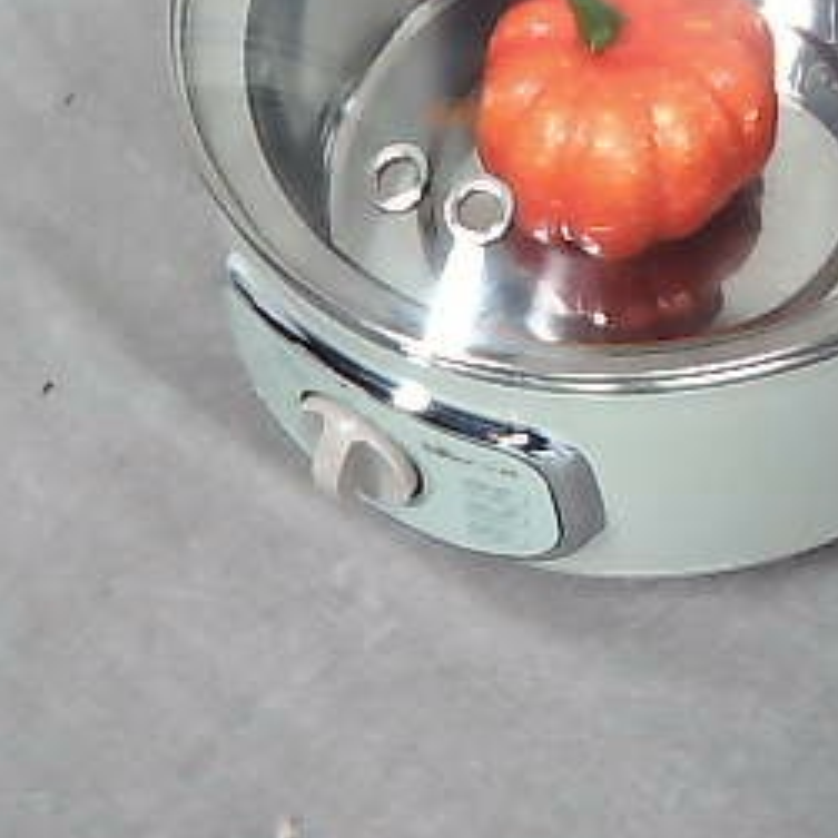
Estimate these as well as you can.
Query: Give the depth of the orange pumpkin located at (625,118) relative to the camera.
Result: 15.4in.
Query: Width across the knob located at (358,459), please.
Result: 1.5in.
